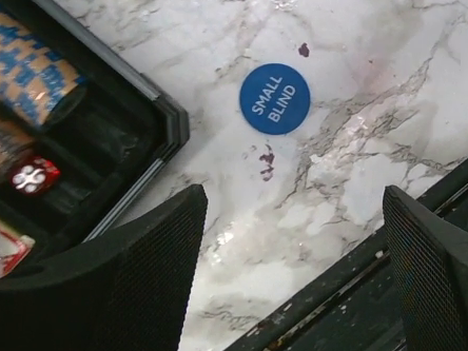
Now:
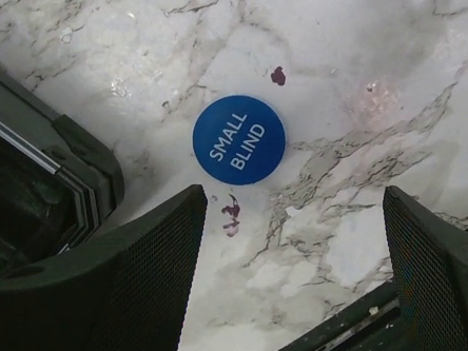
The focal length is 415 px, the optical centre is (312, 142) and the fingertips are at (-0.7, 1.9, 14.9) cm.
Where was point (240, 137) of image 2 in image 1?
[276, 95]
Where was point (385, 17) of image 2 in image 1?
[379, 9]
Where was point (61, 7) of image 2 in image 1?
out of view
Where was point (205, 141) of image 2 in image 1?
[248, 99]
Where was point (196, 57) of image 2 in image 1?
[242, 34]
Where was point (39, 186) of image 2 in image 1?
[117, 133]
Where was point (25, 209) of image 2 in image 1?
[106, 151]
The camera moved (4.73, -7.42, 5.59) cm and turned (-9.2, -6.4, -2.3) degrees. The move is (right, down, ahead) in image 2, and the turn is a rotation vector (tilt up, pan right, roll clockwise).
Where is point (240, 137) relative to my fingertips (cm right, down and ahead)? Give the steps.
Match in image 1: (276, 95)
Lens distortion: small
Without the rotation = (276, 95) rotated by (9.2, 6.4, 2.3) degrees = (325, 25)
Shift in y = 25 − 137 = -112 px
Pixels from centre = 25 − 142 = -117 px
Depth = (focal length × move down − pixels from centre × move ahead) ÷ shift = (415 × (-7.42) − (-117) × 5.59) ÷ (-112) = (-3079.3 − (-654.03)) ÷ (-112) = -2425.27 ÷ (-112) = 21.7 cm
Right of the camera = (x − centre x) × depth ÷ focal length = (240 − 312) × 21.7 ÷ 415 = -3.8 cm
Down from the camera = (y − centre y) × depth ÷ focal length = (137 − 142) × 21.7 ÷ 415 = -0.3 cm
Offset = (right, down, depth) − fingertips = (-3.8, -0.3, 21.7) − (-0.7, 1.9, 14.9) = (-3.1, -2.2, 6.8) cm
Would closing now pinch that exact spot? no
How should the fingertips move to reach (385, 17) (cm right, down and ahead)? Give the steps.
Match in image 1: (379, 9)
Lens distortion: small
Without the rotation = (379, 9) rotated by (9.2, 6.4, 2.3) degrees = (441, -70)
Shift in y = -70 − 17 = -87 px
Pixels from centre = -70 − 142 = -212 px
Depth = (focal length × move down − pixels from centre × move ahead) ÷ shift = (415 × (-7.42) − (-212) × 5.59) ÷ (-87) = (-3079.3 − (-1185.08)) ÷ (-87) = -1894.22 ÷ (-87) = 21.8 cm
Right of the camera = (x − centre x) × depth ÷ focal length = (385 − 312) × 21.8 ÷ 415 = 3.8 cm
Down from the camera = (y − centre y) × depth ÷ focal length = (17 − 142) × 21.8 ÷ 415 = -6.6 cm
Offset = (right, down, depth) − fingertips = (3.8, -6.6, 21.8) − (-0.7, 1.9, 14.9) = (4.5, -8.5, 6.9) cm
Would closing now pinch that exact spot? no
